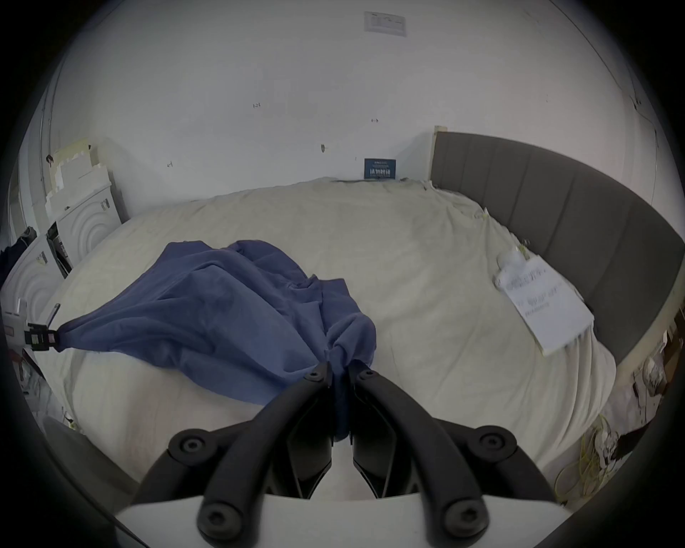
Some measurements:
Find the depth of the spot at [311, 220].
56.4 centimetres
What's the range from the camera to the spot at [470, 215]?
53.2 centimetres
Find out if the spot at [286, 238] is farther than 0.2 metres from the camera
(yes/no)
yes
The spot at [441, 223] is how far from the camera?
50.2 centimetres
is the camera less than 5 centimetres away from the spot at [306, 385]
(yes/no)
no
